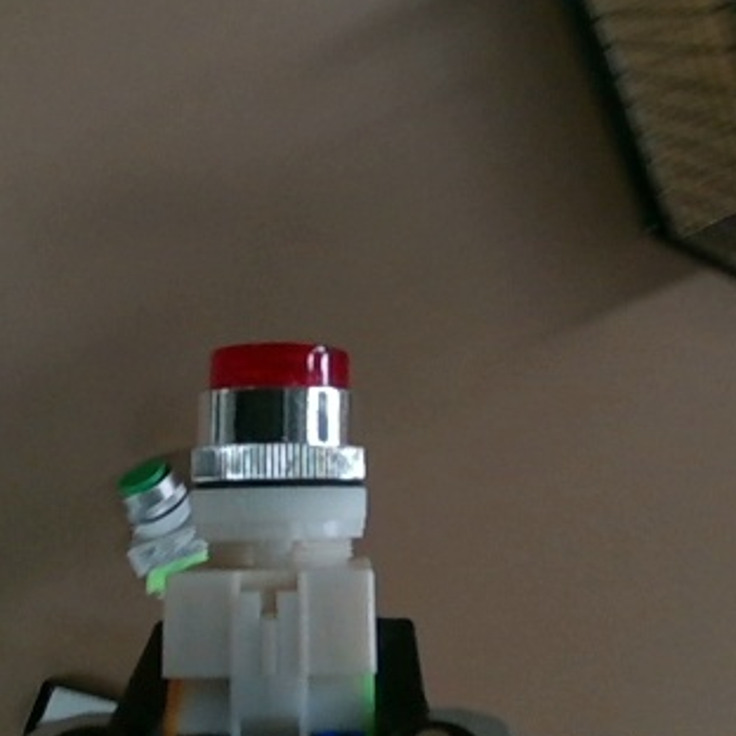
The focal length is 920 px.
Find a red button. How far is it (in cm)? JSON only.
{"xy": [248, 364], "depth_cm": 15.5}
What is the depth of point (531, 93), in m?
0.402
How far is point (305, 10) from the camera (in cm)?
38.8
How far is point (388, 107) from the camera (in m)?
0.402
